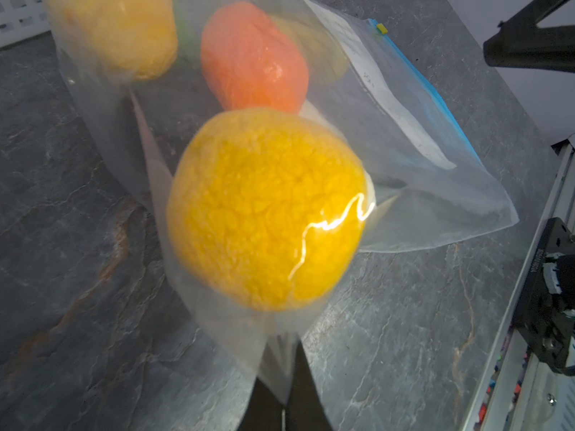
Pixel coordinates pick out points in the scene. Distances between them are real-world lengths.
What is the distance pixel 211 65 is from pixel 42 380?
0.17 m

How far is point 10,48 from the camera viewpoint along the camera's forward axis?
0.14 metres

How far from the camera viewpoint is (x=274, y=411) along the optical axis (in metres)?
0.06

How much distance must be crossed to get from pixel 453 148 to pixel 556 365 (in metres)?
0.24

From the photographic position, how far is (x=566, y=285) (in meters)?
0.29

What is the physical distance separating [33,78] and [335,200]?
0.20m

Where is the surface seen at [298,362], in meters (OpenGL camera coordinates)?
(0.003, -0.042, -0.074)

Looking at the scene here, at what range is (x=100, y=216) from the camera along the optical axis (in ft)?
0.47

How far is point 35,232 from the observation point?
129 mm

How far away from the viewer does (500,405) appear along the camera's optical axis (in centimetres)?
23.9

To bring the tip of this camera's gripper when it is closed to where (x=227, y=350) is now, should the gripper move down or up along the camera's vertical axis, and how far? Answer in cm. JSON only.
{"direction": "down", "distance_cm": 2.7}

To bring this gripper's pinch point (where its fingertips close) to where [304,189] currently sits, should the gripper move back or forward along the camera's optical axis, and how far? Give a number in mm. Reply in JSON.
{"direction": "back", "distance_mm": 19}

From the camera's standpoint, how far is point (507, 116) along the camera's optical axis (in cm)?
40.0

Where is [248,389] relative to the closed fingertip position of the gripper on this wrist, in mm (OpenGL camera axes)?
(-20, -52, -58)

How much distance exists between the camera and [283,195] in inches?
2.95

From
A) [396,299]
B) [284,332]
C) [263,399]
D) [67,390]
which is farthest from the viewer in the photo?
[396,299]

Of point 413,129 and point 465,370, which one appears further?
point 413,129

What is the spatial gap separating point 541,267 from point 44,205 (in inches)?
19.12

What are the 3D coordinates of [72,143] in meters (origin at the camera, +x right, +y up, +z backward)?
(-0.136, 0.042, -0.147)

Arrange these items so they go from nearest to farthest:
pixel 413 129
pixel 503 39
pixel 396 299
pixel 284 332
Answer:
1. pixel 284 332
2. pixel 503 39
3. pixel 396 299
4. pixel 413 129

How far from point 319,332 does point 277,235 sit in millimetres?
133

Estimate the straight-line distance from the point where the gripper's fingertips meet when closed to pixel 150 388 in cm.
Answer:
9.1

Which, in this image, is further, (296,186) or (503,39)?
(503,39)

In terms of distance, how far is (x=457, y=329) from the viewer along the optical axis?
236 mm

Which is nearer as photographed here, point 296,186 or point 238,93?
point 296,186

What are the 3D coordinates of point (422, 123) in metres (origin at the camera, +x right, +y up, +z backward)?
(0.160, 0.103, -0.293)

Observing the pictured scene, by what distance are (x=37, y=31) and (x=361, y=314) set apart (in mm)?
291
